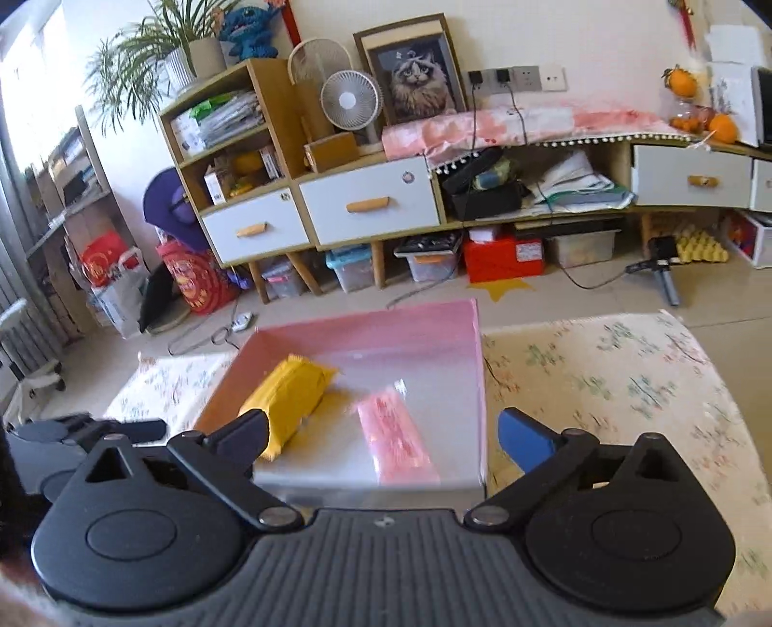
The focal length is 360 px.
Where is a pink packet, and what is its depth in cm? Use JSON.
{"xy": [400, 458], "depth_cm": 23.3}
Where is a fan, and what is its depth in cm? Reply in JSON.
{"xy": [352, 99], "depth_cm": 86.6}
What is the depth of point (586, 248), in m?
0.911
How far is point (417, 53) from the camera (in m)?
0.850
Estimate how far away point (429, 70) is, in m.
0.882
